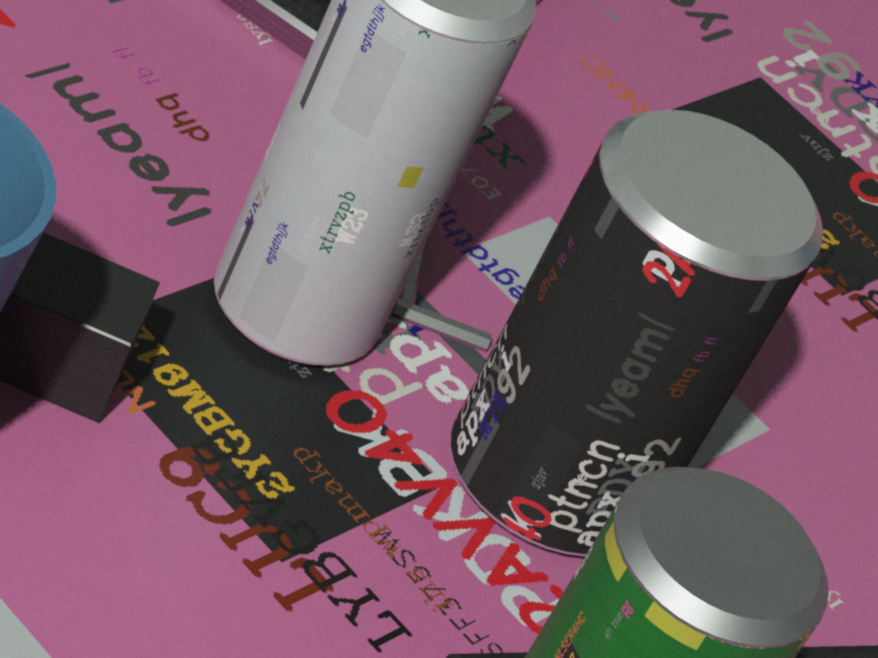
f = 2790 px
Give the true size of the can @ (633, 323) along its longest axis. Answer in cm. Leave out the unit.
13.3
For a two-finger grasp, how wide is the can @ (633, 323) (cm)? Leave out the unit.
6.5
From the camera, how far is the can @ (633, 323) (cm)? Leave out the unit.
75.0
